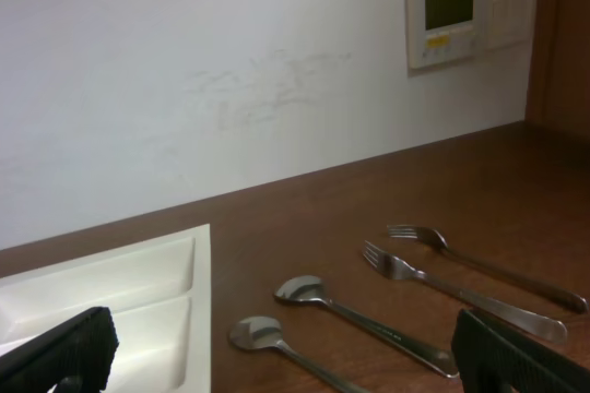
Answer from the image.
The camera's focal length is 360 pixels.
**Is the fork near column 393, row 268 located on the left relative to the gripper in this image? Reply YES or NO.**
NO

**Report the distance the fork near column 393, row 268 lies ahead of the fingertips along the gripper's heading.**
approximately 23.3 cm

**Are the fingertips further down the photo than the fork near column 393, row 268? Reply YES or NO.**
YES

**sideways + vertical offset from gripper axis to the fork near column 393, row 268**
11.7 cm right / 15.1 cm down

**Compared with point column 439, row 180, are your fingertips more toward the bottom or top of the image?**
bottom

